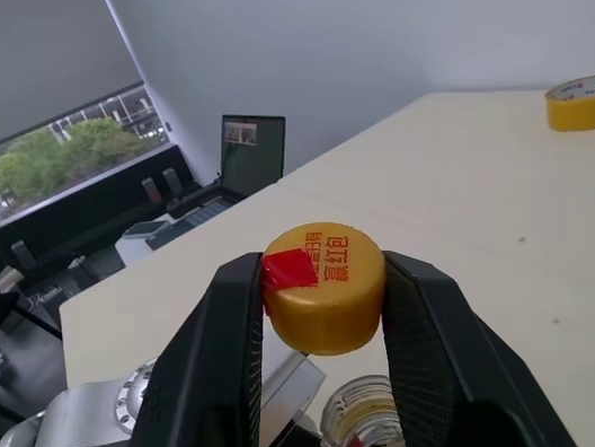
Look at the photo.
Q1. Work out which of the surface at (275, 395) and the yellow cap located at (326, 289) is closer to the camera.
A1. yellow cap located at (326, 289)

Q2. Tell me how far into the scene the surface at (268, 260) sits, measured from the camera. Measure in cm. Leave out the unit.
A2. 9.6

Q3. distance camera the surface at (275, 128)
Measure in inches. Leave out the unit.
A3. 41.1

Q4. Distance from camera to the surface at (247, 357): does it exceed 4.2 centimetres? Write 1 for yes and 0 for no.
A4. 1

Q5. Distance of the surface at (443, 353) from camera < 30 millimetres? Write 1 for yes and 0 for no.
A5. 0

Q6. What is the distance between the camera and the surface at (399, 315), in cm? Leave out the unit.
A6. 8.5

